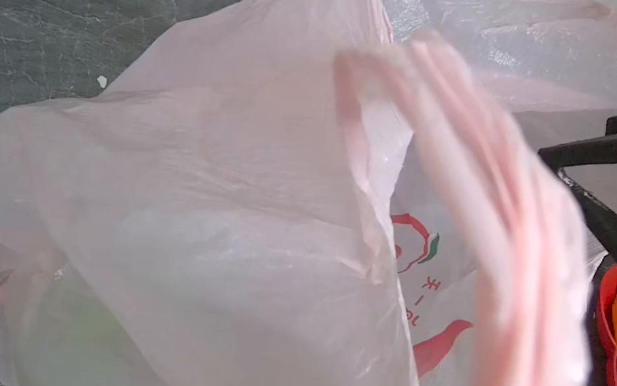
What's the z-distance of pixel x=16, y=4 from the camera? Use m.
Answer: Seen from the camera, pixel x=16, y=4 lies at a depth of 0.393 m.
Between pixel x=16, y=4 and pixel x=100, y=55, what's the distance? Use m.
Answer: Pixel x=100, y=55 lies at a distance from pixel x=16, y=4 of about 0.069 m.
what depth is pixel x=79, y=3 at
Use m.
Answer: From the lens, pixel x=79, y=3 is about 0.408 m away.
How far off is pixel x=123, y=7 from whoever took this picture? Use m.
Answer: Relative to the camera, pixel x=123, y=7 sits at a depth of 0.418 m.
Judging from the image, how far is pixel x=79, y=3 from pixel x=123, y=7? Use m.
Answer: Pixel x=79, y=3 and pixel x=123, y=7 are 0.032 m apart.
